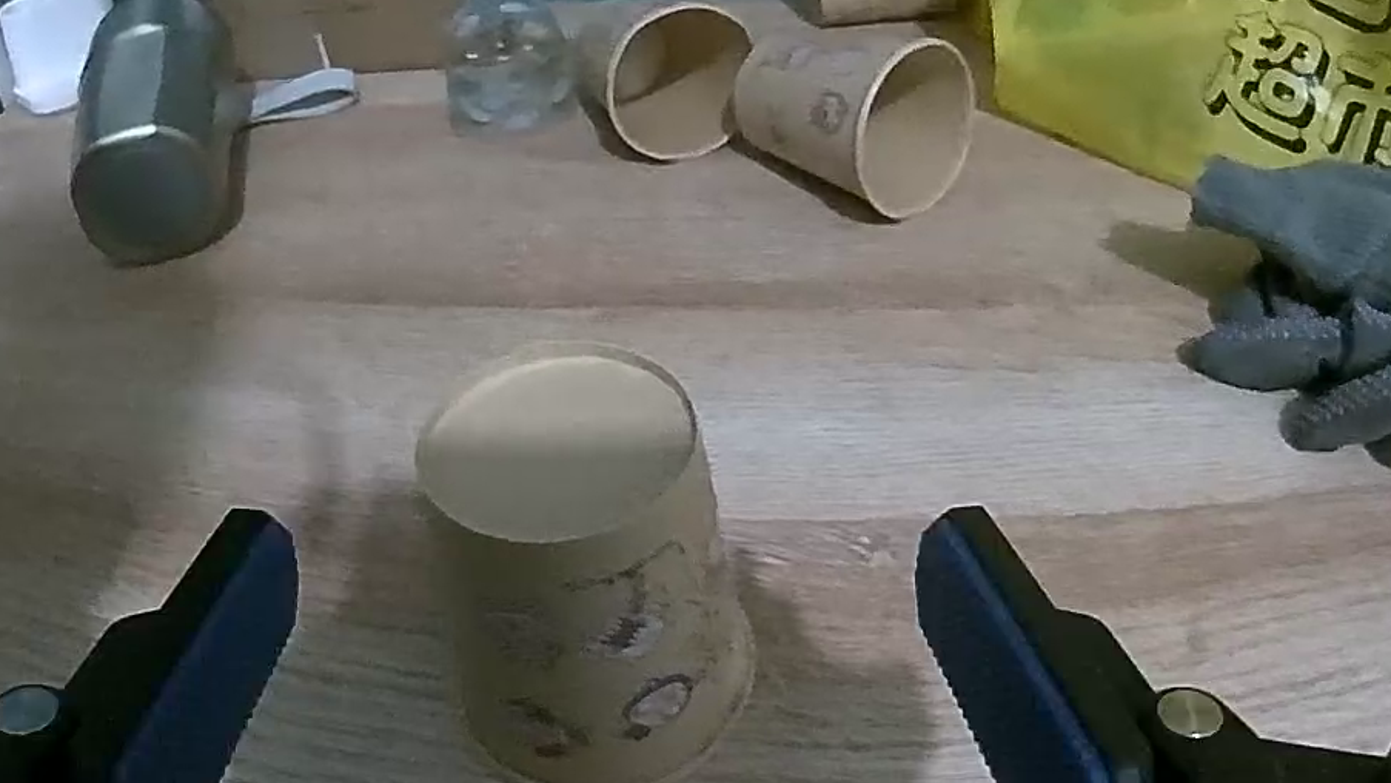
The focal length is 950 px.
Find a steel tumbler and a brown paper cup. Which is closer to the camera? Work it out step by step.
Steel tumbler: pixel (151, 144), depth ≈ 35.9 cm
Brown paper cup: pixel (581, 563), depth ≈ 15.2 cm
Compare the depths: 15.2 < 35.9
Answer: brown paper cup
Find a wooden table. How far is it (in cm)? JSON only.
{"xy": [1082, 316], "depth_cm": 30.0}
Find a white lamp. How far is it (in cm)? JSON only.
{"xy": [56, 43], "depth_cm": 58.4}
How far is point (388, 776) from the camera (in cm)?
19.2
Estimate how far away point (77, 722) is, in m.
0.070
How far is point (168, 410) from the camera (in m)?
0.309
